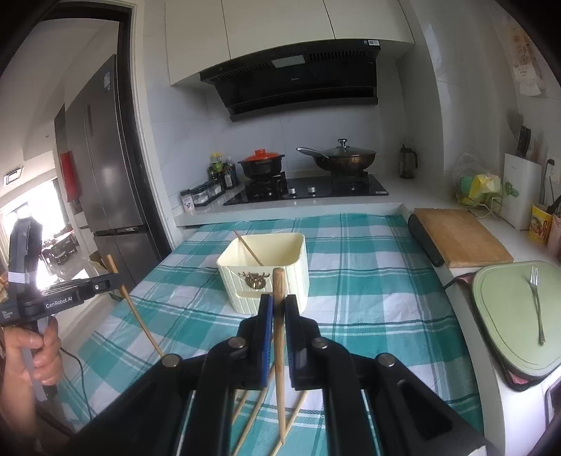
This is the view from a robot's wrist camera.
1. Give me a length estimate for the red-lidded pot. (Unit: metres) Answer in a sentence.
I'd guess 0.23 meters.
2. Along the viewing direction, how far away is the red-lidded pot? (Unit: metres) Tell me briefly.
Maybe 1.02 meters.
3. What's the depth to the fridge? (Unit: metres) Tell me briefly.
About 1.02 meters.
